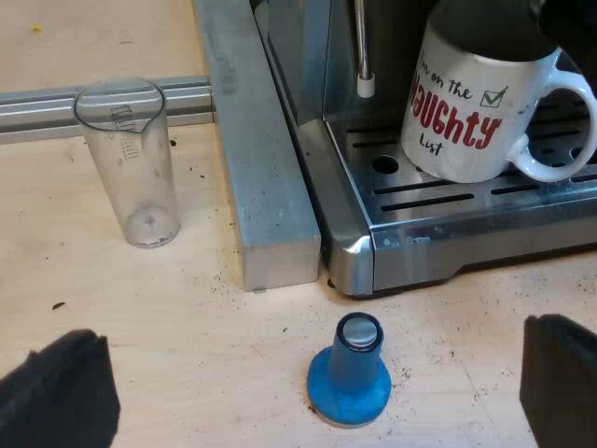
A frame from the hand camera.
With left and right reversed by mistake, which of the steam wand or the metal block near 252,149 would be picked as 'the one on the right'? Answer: the metal block
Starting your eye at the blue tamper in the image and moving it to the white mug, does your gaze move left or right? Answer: right
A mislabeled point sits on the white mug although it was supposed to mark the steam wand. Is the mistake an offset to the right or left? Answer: right
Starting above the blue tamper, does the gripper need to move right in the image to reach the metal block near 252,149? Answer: no
